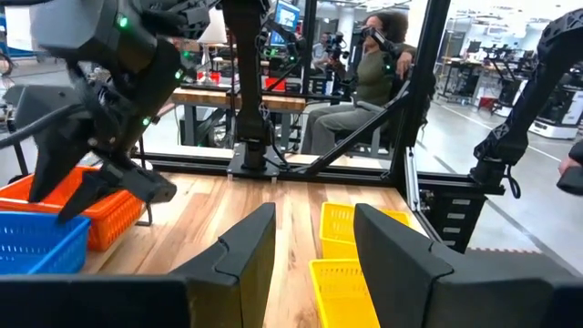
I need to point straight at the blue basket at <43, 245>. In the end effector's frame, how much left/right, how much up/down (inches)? left: 13.1 inches, down: 6.6 inches
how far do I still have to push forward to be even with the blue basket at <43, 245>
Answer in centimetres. 22.1 centimetres
